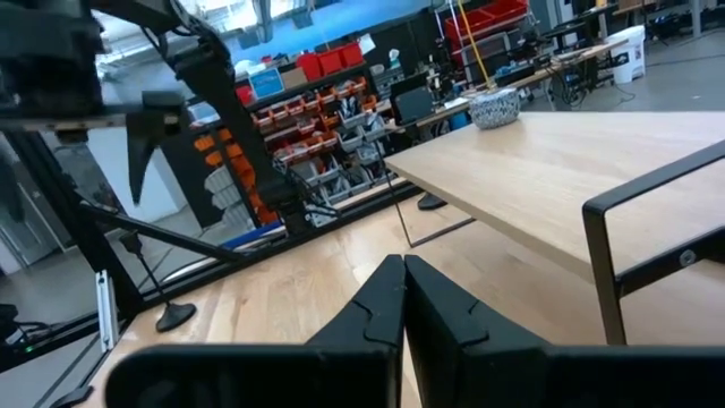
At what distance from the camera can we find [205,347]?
35 mm

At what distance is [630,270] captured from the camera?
15.3 centimetres

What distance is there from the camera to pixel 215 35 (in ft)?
1.882

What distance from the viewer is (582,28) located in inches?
155.12

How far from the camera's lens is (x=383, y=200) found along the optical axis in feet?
2.617

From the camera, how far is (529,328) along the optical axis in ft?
1.111

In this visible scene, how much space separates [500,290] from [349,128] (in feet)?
7.227

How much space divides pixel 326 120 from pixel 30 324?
1.973 m

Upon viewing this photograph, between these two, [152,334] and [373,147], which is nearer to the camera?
[152,334]

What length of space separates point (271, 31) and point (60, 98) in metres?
4.284

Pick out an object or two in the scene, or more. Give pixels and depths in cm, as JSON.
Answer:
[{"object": "shelf", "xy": [566, 147], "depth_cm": 31.2}]

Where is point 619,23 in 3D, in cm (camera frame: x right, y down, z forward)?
(303.5, -220.4, 436.2)

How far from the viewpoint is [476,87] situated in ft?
9.583

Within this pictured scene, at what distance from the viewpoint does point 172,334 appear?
0.584 metres

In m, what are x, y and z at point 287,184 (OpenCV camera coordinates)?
(-0.156, -0.044, 0.720)

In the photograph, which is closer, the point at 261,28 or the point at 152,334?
the point at 152,334

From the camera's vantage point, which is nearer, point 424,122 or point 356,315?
point 356,315

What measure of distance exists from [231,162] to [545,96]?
2898 mm
